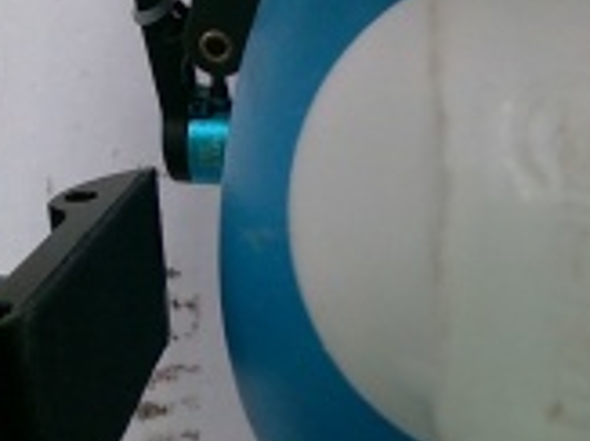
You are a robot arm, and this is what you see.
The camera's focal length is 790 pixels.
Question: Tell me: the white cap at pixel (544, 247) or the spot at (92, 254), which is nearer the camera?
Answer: The white cap at pixel (544, 247)

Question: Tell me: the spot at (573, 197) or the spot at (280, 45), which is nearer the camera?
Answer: The spot at (573, 197)

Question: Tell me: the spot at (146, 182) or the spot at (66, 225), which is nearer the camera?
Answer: The spot at (66, 225)

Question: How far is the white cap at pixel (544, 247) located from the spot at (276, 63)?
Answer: 0.041 metres

